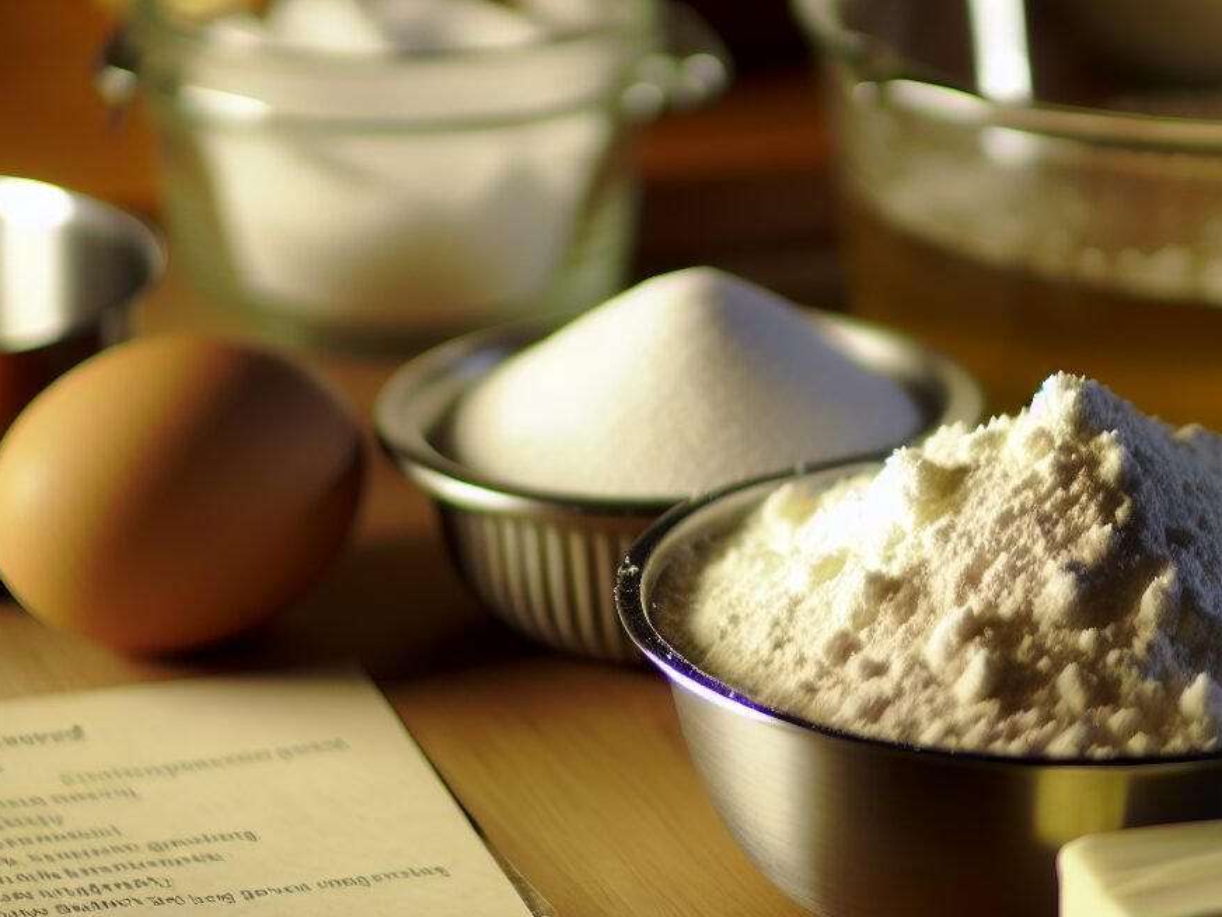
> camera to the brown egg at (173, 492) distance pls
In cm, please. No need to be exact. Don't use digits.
Fifty-four centimetres
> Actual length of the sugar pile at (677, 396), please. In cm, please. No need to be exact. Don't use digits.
Seven centimetres
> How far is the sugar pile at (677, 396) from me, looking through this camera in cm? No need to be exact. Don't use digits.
Fifty-six centimetres
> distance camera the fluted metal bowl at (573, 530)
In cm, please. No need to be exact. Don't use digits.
Fifty-four centimetres
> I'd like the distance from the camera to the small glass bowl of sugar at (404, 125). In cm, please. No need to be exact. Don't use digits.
Sixty-six centimetres
